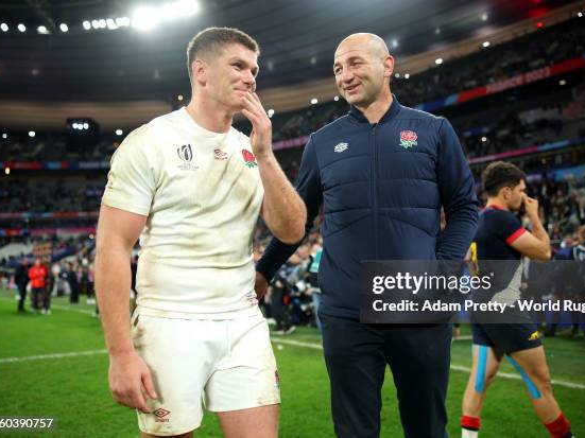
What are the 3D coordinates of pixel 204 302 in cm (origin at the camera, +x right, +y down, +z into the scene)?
(-35, 33, 226)

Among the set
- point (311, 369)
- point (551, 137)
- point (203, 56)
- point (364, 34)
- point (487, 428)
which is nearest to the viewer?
point (203, 56)

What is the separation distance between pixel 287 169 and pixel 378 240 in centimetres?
4607

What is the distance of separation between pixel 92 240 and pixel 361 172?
52.5m

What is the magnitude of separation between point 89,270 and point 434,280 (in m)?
27.2

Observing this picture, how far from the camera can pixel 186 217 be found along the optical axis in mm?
2286

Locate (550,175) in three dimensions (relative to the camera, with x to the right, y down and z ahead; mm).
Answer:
(12046, -2033, 26468)

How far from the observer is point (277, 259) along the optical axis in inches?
114

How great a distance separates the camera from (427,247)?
2.73 m

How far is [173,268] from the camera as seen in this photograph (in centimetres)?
225

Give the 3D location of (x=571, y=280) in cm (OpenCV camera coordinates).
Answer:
(344, 76, 697)

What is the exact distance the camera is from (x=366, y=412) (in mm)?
2674

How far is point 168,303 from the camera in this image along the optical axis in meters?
2.23

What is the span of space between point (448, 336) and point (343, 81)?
4.52ft

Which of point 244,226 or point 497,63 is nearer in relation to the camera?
point 244,226

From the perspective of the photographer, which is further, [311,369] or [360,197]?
[311,369]

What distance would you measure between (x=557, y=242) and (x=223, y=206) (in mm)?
10875

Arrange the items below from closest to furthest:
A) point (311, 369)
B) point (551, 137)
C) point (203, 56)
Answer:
point (203, 56)
point (311, 369)
point (551, 137)

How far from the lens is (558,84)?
3152cm

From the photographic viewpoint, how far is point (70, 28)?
1248 inches

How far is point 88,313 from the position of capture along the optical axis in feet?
61.8

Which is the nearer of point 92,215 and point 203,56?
point 203,56

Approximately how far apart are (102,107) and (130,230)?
48900mm
